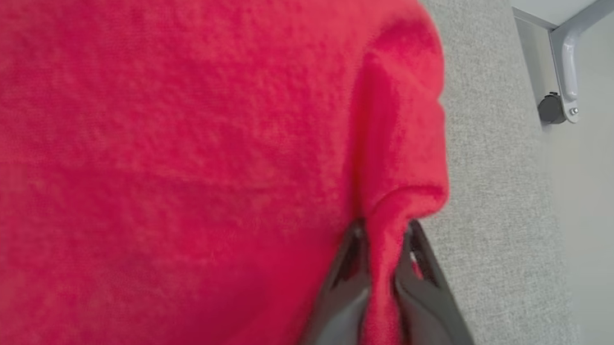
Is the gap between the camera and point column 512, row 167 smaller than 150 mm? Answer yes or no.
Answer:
no
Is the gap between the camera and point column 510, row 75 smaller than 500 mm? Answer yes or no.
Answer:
yes
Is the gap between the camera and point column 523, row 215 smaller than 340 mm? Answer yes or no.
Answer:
yes
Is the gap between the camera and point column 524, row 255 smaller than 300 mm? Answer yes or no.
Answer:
yes
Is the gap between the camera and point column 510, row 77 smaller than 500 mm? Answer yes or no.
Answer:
yes
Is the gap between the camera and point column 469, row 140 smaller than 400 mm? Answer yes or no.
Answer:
yes
